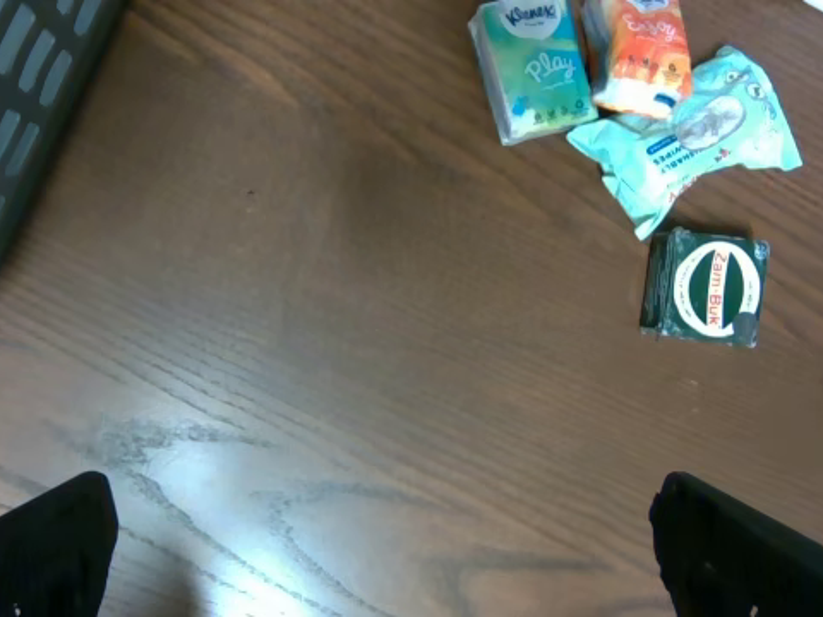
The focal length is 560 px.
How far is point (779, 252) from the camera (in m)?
0.353
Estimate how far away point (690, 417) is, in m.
0.349
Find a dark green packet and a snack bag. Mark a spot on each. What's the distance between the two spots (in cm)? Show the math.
Dark green packet: pixel (705, 271), depth ≈ 32.2 cm
Snack bag: pixel (640, 59), depth ≈ 28.5 cm
Difference in the image plane ≈ 12.1 cm
Depth difference = 32.2 − 28.5 = 3.7 cm
Distance = √(difference in the image plane² + depth difference²) = √(12.1² + 3.7²) = 12.7 cm
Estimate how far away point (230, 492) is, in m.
0.316
